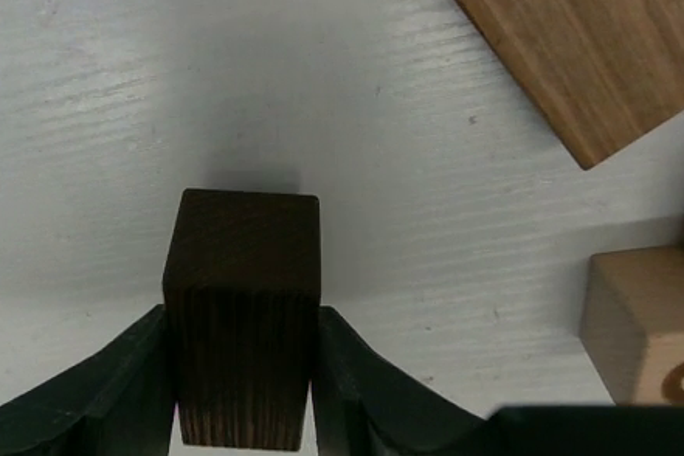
[request] If someone meant to list the dark block at <244, 259> and the bar from right to left but mistakenly went left to right, which would they name first, the bar or the dark block at <244, 259>? Return JSON.
[reply] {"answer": "the dark block"}
[request] Would a person facing the camera need to reach to their right to get the bar? Return JSON.
[reply] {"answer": "no"}
[request] A caption banner slides in from one edge of the photo. From which edge, top or bottom, must it come to cover the dark block at <244, 259> before the bar? Return JSON.
[reply] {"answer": "bottom"}
